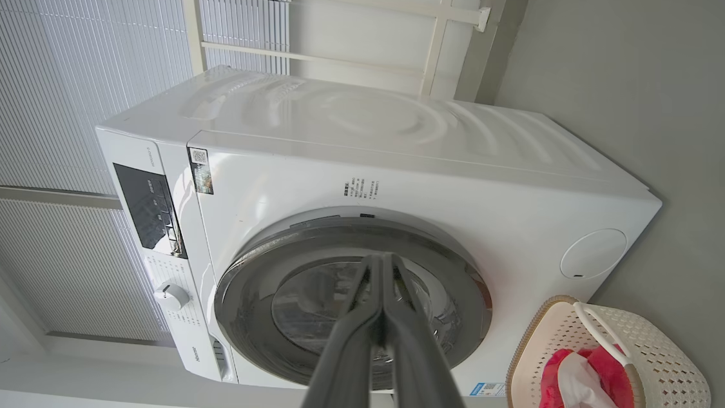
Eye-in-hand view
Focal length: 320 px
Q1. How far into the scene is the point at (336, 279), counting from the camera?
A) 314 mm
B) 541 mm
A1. B)

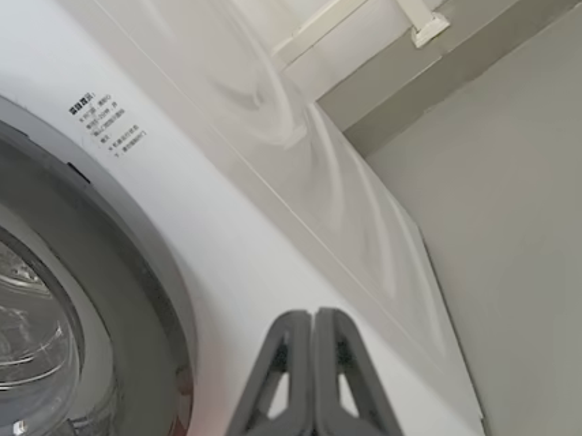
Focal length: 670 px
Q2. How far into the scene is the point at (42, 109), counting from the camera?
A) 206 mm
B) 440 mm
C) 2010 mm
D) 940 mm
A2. B)

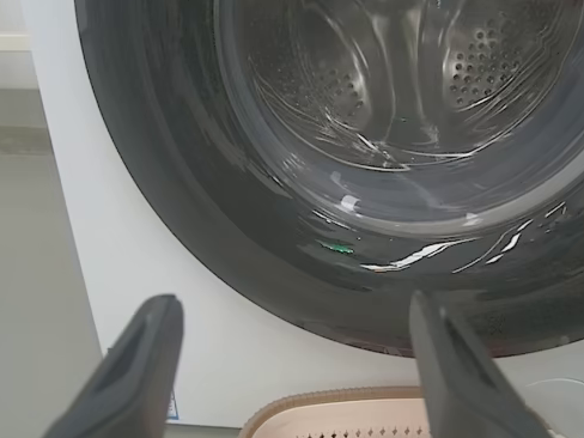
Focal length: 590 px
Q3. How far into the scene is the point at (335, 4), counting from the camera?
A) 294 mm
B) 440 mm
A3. B)

